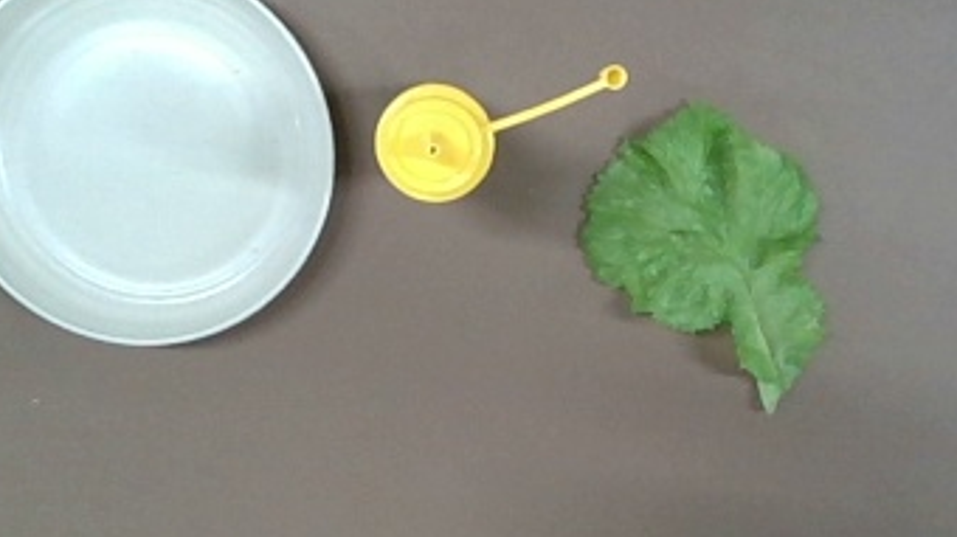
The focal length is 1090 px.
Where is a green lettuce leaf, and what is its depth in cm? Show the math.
Location: (699, 217)
Endpoints: (611, 158), (822, 316)
Apparent span = √((822 - 611)² + (316 - 158)²) = 264 px
Physical span ≈ 14.4 cm
Distance = focal length · physical span / apparent span = 1090 · 14.4 / 264 = 59.5 cm
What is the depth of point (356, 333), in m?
0.594
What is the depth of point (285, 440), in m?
0.600
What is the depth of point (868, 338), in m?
0.606
